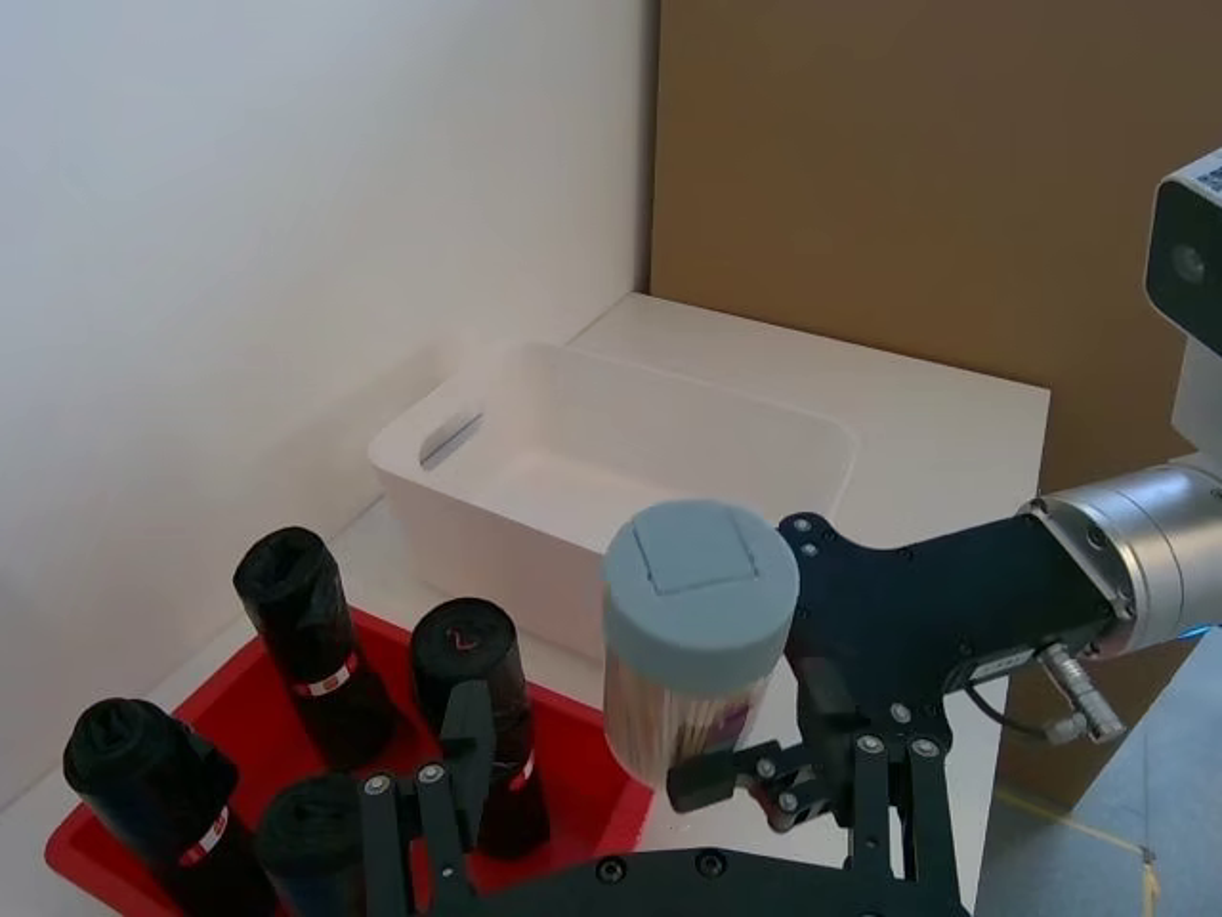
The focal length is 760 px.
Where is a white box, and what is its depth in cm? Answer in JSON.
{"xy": [516, 472], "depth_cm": 66.7}
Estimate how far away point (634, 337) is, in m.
0.88
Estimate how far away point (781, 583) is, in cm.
18.1
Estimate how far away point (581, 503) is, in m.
0.64
